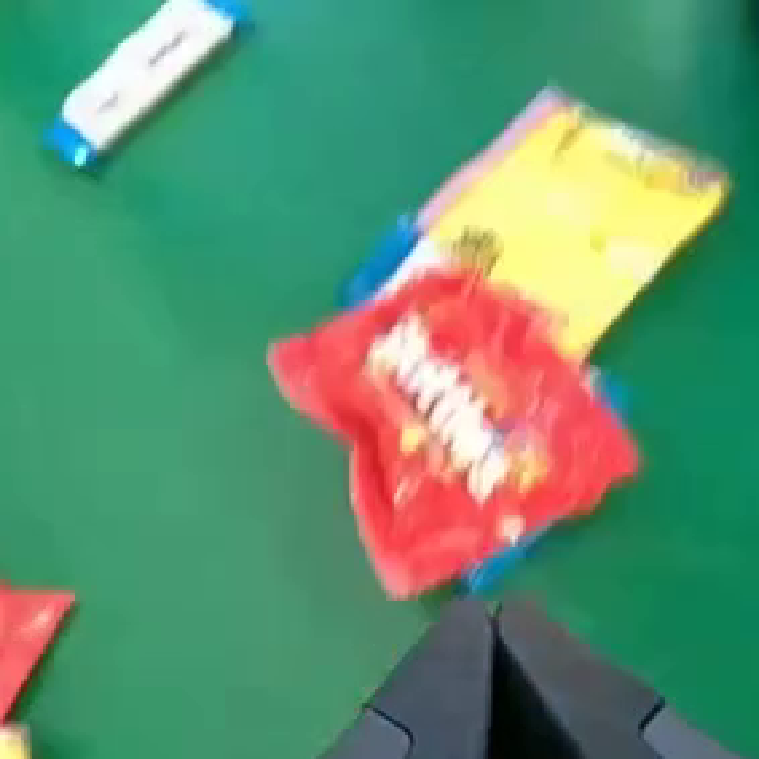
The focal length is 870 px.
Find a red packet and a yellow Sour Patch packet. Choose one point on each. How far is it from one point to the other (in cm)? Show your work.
Red packet: at (478, 427), depth ≈ 22.8 cm
Yellow Sour Patch packet: at (577, 202), depth ≈ 26.3 cm
Offset in the image plane ≈ 7.8 cm
Depth offset = 26.3 - 22.8 = 3.5 cm
Straight-line distance = sqrt(offset in the image plane^2 + depth offset^2) = sqrt(7.8^2 + 3.5^2) = 8.5 cm
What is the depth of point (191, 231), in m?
0.313
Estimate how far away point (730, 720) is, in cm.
20.5
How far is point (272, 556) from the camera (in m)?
0.254
